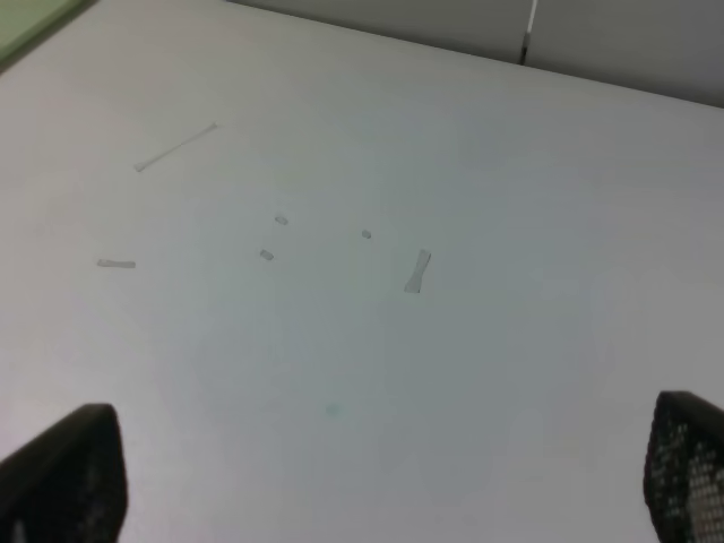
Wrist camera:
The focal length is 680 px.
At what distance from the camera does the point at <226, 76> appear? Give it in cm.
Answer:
63.8 cm
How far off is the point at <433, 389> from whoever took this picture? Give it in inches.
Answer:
16.4 in
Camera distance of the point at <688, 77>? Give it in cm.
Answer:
60.7 cm
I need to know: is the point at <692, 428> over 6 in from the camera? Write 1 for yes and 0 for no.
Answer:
0
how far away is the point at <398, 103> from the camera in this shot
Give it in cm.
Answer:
61.2 cm
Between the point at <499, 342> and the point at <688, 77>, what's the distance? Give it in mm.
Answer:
339 mm
